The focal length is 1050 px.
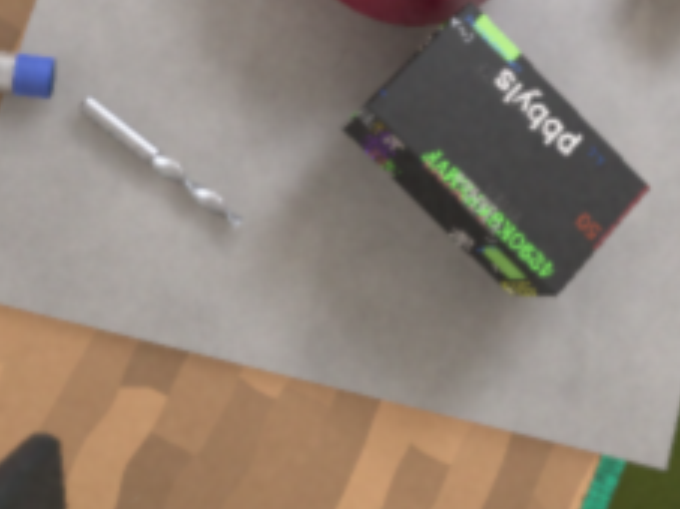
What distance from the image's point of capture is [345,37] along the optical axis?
0.397 metres

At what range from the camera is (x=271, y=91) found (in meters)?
0.392

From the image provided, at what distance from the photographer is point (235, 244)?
389 mm

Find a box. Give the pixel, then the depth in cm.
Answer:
(498, 157), 35.2 cm

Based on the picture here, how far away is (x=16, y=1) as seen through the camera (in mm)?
380

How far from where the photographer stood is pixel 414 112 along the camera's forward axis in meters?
0.348
